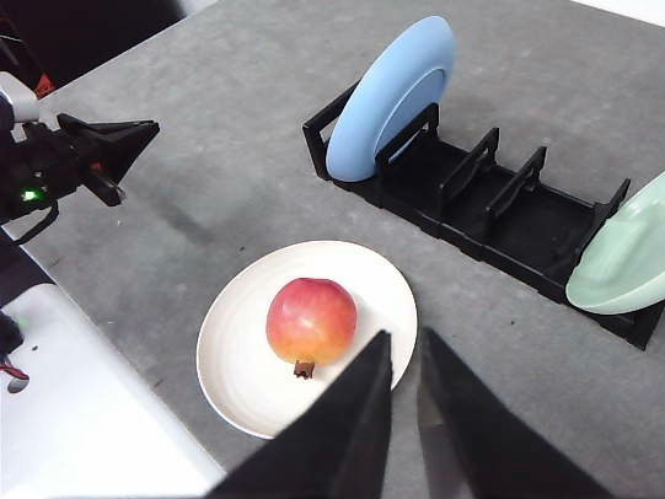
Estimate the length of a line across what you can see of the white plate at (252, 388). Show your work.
Actual size ≈ 20.2 cm
Edge pixels: (198, 376), (409, 287)
Size in pixels = √((409 - 198)² + (376 - 287)²) = 229 px
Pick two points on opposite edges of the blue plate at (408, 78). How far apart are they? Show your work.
Actual size ≈ 18.2 cm
Edge pixels: (328, 169), (450, 31)
Size in pixels = √((450 - 328)² + (169 - 31)²) = 184 px
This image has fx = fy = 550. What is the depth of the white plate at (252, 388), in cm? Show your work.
Depth = focal length × actual size / size in pixels = 550 × 20.2 / 229 = 48.5 cm
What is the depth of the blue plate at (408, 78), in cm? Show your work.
Depth = focal length × actual size / size in pixels = 550 × 18.2 / 184 = 54.4 cm
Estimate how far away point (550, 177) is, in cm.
62.5
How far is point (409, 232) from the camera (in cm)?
59.5
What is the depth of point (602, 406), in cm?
45.8
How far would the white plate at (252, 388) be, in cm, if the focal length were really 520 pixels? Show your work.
Depth = focal length × actual size / size in pixels = 520 × 20.2 / 229 = 45.9 cm
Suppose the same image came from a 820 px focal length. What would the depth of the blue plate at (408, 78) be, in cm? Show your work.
Depth = focal length × actual size / size in pixels = 820 × 18.2 / 184 = 81.1 cm
